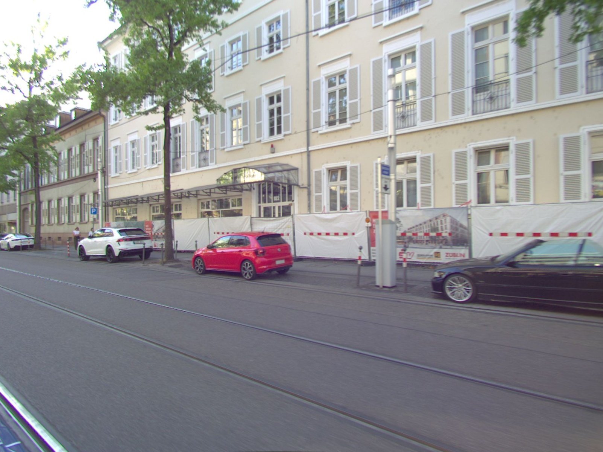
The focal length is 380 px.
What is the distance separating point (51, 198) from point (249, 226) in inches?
1208

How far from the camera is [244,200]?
63.7 feet

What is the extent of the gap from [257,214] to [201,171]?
198 inches

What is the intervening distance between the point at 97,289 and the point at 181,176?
1417 cm

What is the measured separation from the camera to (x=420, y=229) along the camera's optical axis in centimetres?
1292

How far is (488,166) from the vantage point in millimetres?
12556

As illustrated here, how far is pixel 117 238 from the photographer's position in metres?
17.4

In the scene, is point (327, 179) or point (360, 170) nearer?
point (360, 170)

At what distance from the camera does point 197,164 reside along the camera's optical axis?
22.1m

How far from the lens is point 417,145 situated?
1381cm

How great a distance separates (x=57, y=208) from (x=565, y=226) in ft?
135

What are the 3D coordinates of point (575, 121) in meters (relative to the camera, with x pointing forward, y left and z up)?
(11.03, -7.68, 2.88)

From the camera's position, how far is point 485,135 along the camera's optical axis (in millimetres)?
12435

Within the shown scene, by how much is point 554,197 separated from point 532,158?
49.7 inches

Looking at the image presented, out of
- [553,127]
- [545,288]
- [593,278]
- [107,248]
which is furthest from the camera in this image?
[107,248]

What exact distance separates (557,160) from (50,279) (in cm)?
1598

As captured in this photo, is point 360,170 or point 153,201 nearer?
point 360,170

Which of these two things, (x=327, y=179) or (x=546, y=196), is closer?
(x=546, y=196)

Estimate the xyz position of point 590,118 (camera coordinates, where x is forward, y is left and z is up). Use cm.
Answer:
(1083, -795, 288)

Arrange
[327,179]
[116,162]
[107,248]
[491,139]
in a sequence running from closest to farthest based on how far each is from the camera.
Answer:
[491,139] → [327,179] → [107,248] → [116,162]

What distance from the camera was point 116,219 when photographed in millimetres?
28810

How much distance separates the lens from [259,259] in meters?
11.3

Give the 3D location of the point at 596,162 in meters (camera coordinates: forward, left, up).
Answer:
(10.96, -8.20, 1.71)
